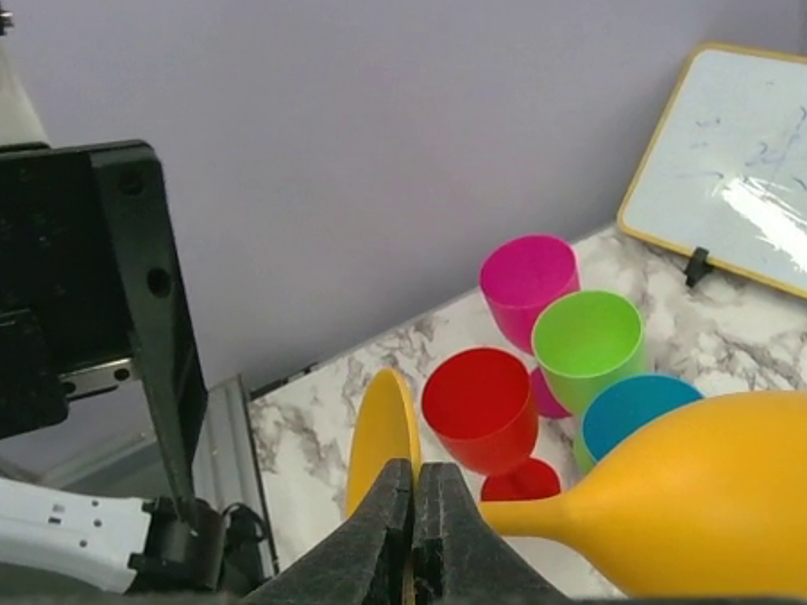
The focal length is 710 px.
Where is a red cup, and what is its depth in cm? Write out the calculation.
Pixel: (478, 409)
Edges: (451, 357), (521, 463)
Apparent size = √((521 - 451)² + (463 - 357)²) = 127 px
True size ≈ 9.8 cm
Distance = focal length · true size / apparent size = 710 · 9.8 / 127 = 54.8 cm
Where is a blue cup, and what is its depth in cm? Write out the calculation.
Pixel: (637, 400)
Edges: (576, 440), (677, 379)
Apparent size = √((677 - 576)² + (440 - 379)²) = 118 px
True size ≈ 8.2 cm
Distance = focal length · true size / apparent size = 710 · 8.2 / 118 = 49.3 cm
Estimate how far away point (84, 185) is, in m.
0.229
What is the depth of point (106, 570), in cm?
52.9
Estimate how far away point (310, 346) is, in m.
0.850
